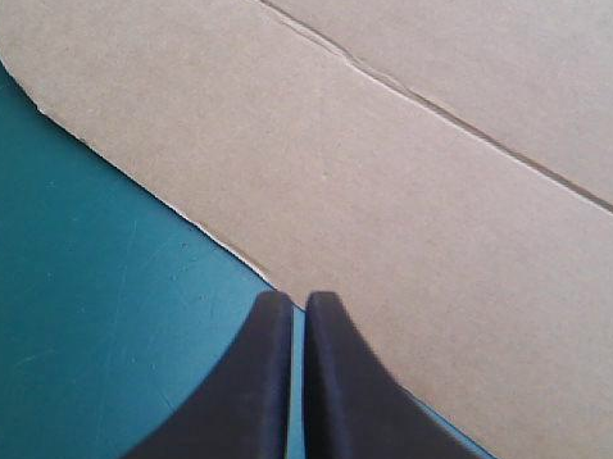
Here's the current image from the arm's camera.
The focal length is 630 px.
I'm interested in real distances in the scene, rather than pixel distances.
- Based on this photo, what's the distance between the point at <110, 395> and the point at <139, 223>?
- around 2.8 inches
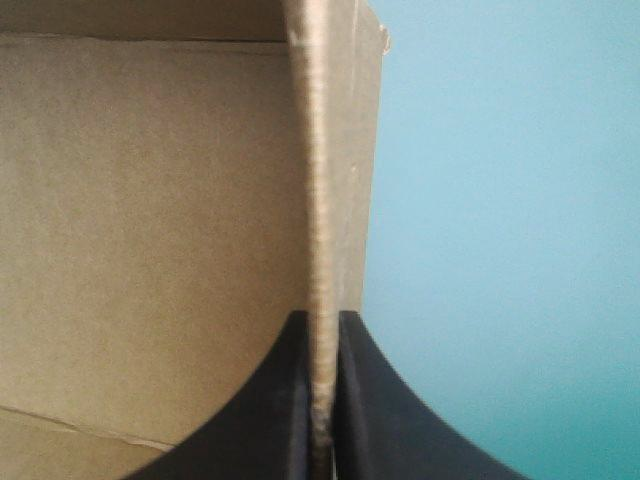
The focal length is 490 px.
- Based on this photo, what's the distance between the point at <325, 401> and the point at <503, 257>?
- around 9.2 inches
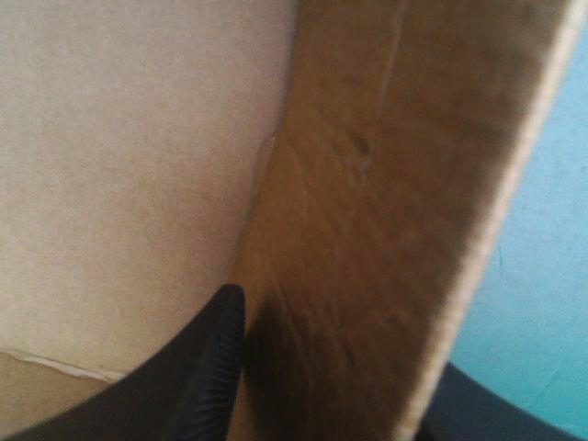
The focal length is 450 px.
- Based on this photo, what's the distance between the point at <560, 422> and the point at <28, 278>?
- around 8.6 inches
